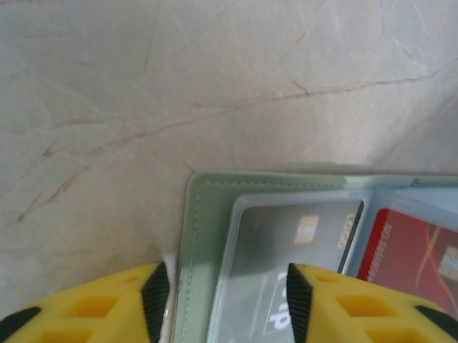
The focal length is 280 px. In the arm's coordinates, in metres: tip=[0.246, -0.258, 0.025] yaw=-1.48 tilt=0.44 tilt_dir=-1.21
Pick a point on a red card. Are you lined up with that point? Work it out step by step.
Red card: pixel (408, 250)
Going straight down, the gripper lands at: (225, 275)
Offset right in the picture ~ 0.066 m
Offset up in the picture ~ 0.003 m
Picture right, in the arm's axes = (cos(yaw), sin(yaw)) = (cos(-1.48), sin(-1.48)) = (0.091, -0.996)
Picture up, in the arm's axes = (-sin(yaw), cos(yaw)) = (0.996, 0.091)
Move = offset right * picture right + offset up * picture up = 0.066 * (0.091, -0.996) + 0.003 * (0.996, 0.091) = (0.009, -0.065) m
Target = tip + move = (0.246, -0.258) + (0.009, -0.065) = (0.255, -0.323) m
Length of the move = sqrt(0.009**2 + (-0.065)**2) = 0.066 m
Lined up (within 0.02 m)? 0.066 >= 0.02, so no
